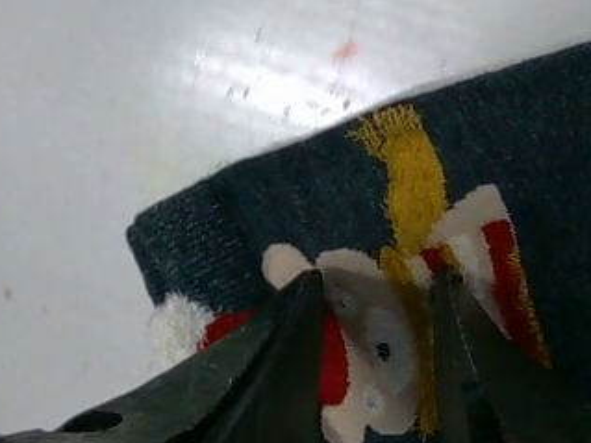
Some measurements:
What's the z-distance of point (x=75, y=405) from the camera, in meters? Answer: 0.210 m
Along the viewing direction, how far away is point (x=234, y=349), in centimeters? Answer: 10.4 cm
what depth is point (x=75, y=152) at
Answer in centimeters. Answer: 18.1 cm
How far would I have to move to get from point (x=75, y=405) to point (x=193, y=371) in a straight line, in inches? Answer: 5.0 in
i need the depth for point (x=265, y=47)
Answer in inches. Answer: 5.9 in
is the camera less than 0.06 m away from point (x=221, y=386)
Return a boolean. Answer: false
